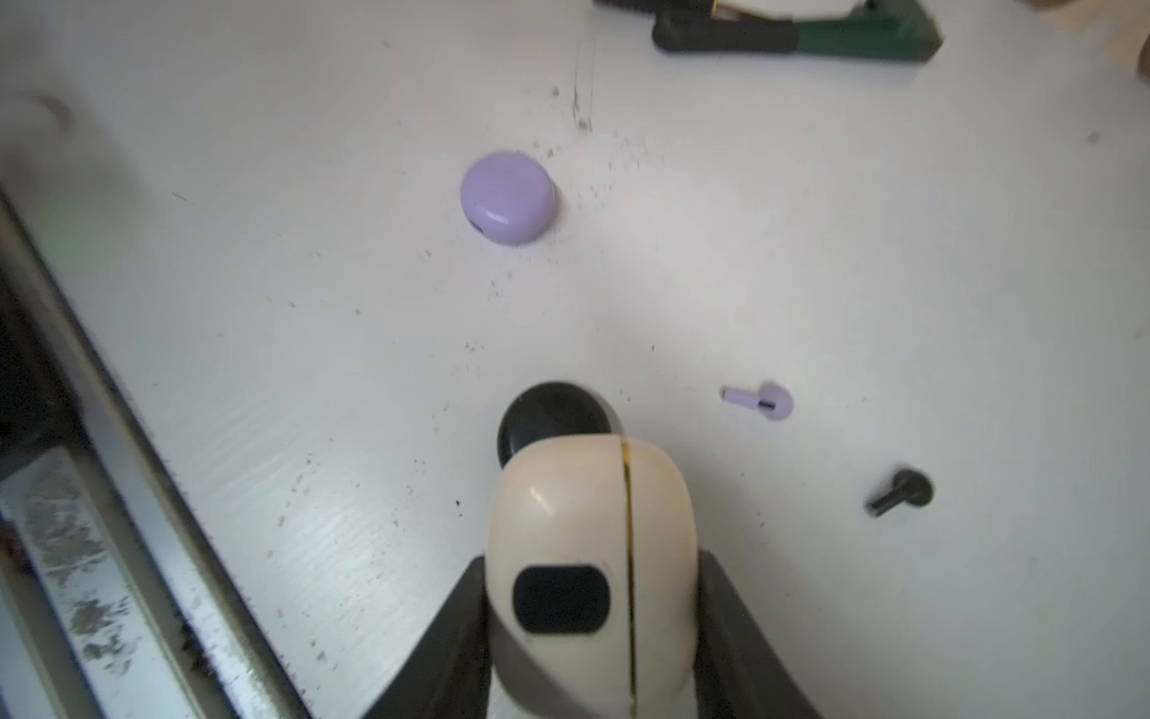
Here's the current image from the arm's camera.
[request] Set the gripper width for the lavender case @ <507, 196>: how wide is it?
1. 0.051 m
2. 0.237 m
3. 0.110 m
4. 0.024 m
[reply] 1
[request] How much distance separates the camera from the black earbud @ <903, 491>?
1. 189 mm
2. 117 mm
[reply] 1
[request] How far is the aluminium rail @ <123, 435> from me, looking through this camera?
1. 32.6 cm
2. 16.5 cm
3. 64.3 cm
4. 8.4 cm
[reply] 2
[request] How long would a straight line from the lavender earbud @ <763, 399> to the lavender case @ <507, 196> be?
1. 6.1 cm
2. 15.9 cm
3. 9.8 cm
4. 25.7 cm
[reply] 2
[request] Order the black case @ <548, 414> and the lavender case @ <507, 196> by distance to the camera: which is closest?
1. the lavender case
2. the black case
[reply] 2
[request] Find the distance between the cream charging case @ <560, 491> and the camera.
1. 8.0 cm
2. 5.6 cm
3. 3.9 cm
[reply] 1
